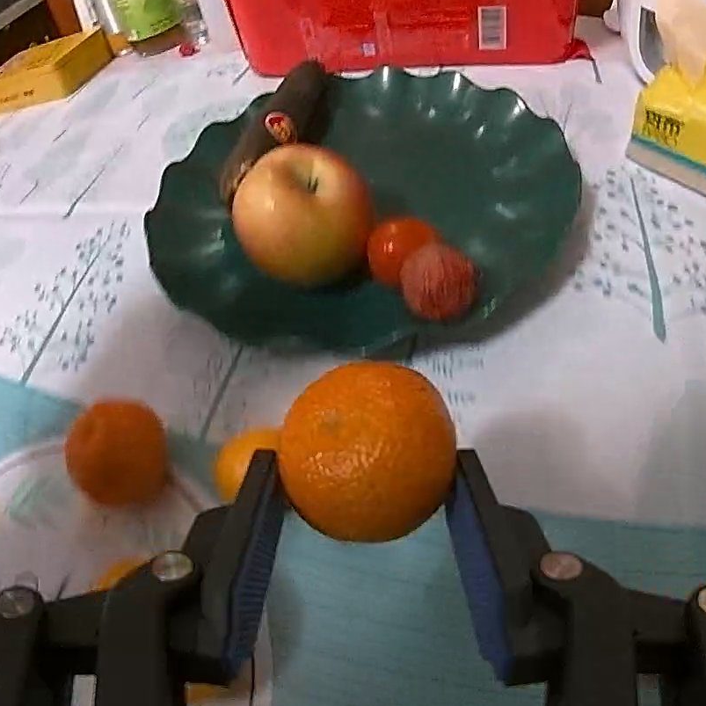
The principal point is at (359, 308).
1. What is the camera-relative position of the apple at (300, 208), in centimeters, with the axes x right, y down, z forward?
[-2.7, -4.9, 22.4]
